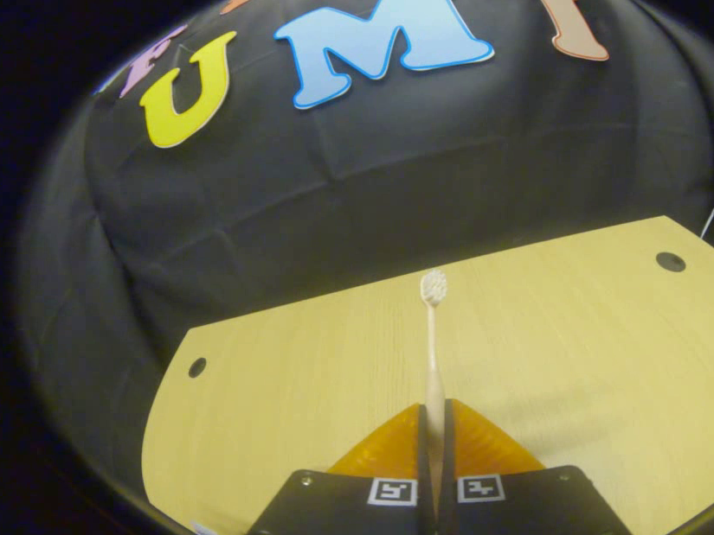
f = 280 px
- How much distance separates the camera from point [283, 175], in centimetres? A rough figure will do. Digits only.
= 49
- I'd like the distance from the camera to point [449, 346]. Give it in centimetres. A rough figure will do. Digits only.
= 31
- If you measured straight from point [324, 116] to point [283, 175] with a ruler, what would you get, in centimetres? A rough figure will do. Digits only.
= 15
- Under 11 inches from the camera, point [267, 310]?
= no
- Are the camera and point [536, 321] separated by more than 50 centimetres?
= no
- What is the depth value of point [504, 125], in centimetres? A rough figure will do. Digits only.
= 38
